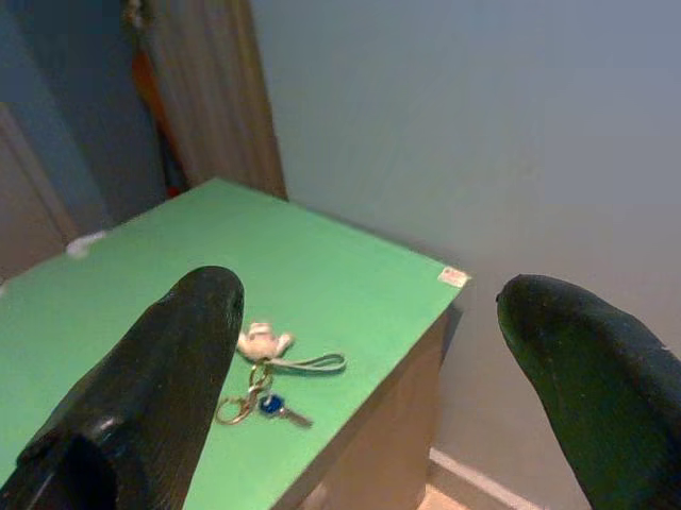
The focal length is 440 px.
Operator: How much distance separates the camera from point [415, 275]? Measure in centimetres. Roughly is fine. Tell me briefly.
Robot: Around 48 centimeters.
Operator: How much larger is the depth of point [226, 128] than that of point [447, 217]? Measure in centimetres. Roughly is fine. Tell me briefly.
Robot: 37 centimeters.
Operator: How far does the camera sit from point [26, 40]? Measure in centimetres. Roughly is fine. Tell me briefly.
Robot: Depth: 92 centimeters.
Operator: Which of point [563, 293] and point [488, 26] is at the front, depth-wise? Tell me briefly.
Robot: Point [563, 293] sits closer.
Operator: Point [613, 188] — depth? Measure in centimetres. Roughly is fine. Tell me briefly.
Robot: I'd say 37 centimeters.
